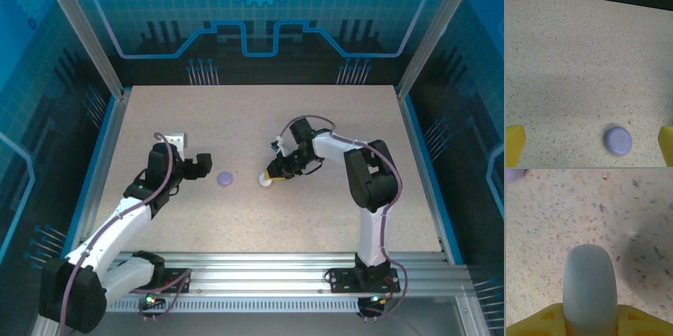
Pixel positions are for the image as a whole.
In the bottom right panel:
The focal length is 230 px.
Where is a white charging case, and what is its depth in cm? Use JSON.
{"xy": [590, 295], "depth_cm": 7.7}
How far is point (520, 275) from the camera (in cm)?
23.6
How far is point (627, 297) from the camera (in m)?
0.127
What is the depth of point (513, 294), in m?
0.262
